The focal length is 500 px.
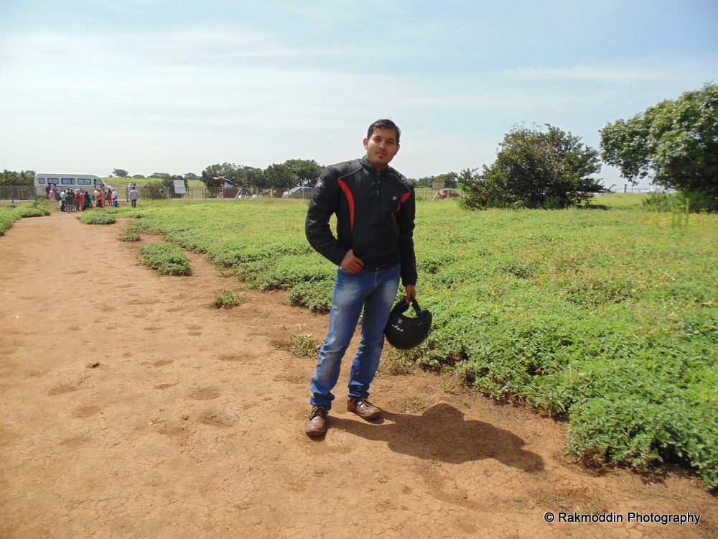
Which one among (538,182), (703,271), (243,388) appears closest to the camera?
(243,388)

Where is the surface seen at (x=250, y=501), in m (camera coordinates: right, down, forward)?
(-0.56, 1.19, 2.58)

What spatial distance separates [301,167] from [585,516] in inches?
2527

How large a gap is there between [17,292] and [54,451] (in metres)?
5.18

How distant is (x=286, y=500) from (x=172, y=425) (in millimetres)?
1152

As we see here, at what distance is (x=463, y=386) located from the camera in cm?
404

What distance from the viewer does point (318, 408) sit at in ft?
11.0

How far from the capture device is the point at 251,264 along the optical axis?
8.79m

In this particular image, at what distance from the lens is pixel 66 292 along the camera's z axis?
725 centimetres

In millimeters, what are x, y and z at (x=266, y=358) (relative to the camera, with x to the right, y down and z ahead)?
(-872, 839, 4715)

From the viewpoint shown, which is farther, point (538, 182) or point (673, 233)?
point (538, 182)

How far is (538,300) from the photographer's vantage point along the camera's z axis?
5.43 m

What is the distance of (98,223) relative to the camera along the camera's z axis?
1866 centimetres

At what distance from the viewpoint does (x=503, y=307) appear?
5145 mm

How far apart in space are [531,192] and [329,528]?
21535 millimetres

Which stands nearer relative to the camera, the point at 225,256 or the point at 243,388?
the point at 243,388

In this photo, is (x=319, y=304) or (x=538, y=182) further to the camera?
(x=538, y=182)

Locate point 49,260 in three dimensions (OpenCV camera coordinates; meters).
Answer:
(-6.21, -0.18, 10.08)

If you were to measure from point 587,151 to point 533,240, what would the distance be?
1437 cm

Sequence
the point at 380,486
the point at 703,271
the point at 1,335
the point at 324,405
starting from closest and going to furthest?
the point at 380,486
the point at 324,405
the point at 1,335
the point at 703,271

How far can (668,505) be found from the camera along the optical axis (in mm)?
2580

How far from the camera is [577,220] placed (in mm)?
13289

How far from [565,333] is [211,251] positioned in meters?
8.13
